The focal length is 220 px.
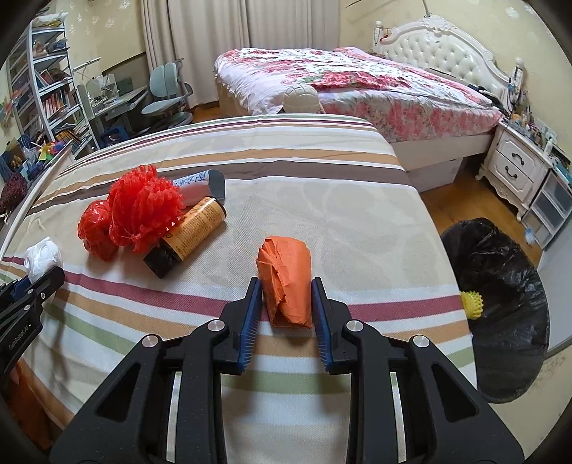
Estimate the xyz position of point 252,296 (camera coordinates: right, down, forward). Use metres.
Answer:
(-0.016, 0.030, 0.098)

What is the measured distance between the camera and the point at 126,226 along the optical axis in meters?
0.119

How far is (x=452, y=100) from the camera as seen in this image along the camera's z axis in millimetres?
684

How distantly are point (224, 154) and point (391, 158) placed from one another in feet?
0.659

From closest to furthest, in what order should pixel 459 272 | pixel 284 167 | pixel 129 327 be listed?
pixel 129 327
pixel 284 167
pixel 459 272

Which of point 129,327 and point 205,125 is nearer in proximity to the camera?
point 129,327

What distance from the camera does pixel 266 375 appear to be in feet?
0.320

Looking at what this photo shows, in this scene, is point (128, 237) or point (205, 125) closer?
point (128, 237)

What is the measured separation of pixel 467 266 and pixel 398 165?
21.8cm

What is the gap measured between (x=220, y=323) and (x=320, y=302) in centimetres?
4.4

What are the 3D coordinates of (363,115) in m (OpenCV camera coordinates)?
(0.235, -0.356, 0.587)

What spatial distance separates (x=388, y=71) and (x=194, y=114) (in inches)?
89.30

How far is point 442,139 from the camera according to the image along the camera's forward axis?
0.807 meters

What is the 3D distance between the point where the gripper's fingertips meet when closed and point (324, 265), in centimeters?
3.1

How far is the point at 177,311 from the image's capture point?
0.400 ft

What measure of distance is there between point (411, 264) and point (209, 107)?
291.4 centimetres

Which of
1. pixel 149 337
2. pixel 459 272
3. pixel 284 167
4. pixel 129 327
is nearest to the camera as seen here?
pixel 149 337

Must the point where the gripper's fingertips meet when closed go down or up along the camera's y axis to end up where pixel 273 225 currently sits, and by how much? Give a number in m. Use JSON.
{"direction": "up", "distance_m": 0.040}

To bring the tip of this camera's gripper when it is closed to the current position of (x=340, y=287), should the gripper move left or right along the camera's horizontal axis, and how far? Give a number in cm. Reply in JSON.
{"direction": "right", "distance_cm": 3.2}

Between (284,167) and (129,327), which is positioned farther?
(284,167)

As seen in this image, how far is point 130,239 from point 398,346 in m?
0.165

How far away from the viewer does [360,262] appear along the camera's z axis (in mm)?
144

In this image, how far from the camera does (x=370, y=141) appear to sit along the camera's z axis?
264 mm

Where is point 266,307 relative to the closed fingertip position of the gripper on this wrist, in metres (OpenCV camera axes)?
(-0.013, 0.008, -0.008)

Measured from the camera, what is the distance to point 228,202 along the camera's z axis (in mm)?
187

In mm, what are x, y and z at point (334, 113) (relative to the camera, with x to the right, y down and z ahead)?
(134, -329, 547)

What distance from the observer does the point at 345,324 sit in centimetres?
7.5
